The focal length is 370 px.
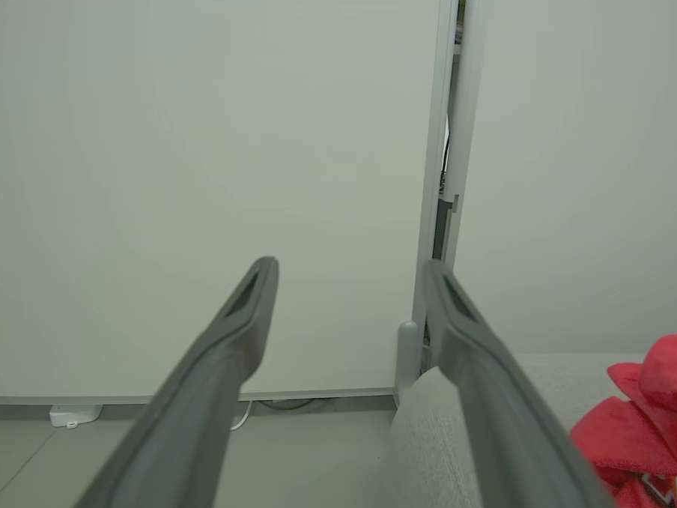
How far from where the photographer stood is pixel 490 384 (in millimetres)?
68

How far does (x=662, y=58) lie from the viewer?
1.904 ft

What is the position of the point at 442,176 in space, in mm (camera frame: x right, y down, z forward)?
(189, -142, 661)

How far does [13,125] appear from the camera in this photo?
58.4 centimetres

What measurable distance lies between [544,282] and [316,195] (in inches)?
19.32

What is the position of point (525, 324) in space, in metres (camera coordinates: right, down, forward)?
(0.394, 0.150, 0.755)

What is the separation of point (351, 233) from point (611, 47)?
1.778ft

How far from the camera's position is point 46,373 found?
73.5 cm

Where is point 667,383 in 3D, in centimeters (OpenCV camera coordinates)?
(20.3, 8.0, 21.1)

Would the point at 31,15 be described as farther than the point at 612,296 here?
No

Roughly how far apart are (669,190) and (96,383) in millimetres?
1198

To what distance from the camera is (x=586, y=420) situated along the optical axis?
0.26 metres

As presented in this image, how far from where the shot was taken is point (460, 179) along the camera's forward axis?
649 millimetres

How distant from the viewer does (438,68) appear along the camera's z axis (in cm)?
58.6

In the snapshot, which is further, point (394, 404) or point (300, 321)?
point (394, 404)

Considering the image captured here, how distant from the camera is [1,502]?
2.018ft

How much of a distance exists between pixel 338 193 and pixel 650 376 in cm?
50.4

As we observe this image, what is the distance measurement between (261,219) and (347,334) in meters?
0.29

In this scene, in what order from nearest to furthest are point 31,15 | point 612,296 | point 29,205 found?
point 31,15 → point 29,205 → point 612,296

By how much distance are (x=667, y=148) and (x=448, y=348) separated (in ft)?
2.73

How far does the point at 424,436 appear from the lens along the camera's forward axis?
37.2 centimetres

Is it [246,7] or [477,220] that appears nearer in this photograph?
[246,7]

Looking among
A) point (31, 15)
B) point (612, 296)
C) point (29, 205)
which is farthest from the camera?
point (612, 296)
